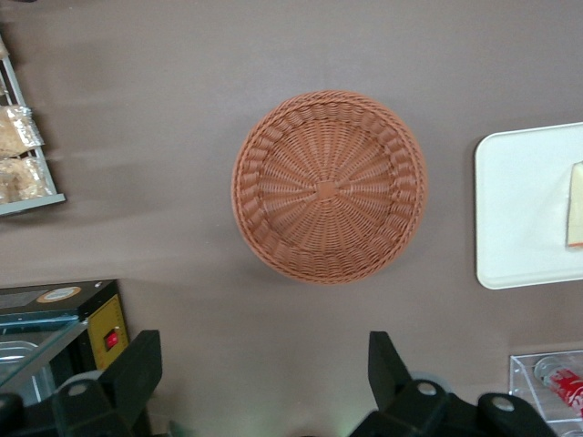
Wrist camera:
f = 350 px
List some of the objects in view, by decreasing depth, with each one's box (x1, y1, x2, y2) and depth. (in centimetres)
clear plastic container: [509, 351, 583, 437], 65.2 cm
red soda bottle: [534, 357, 583, 416], 60.3 cm
white rectangular tray: [475, 123, 583, 290], 57.4 cm
round wicker basket: [232, 91, 427, 284], 57.2 cm
plastic-wrapped bread: [0, 157, 55, 200], 57.0 cm
plastic-wrapped bread: [0, 172, 18, 204], 56.5 cm
plastic-wrapped bread: [0, 106, 43, 158], 55.3 cm
clear plastic container: [0, 340, 55, 406], 54.5 cm

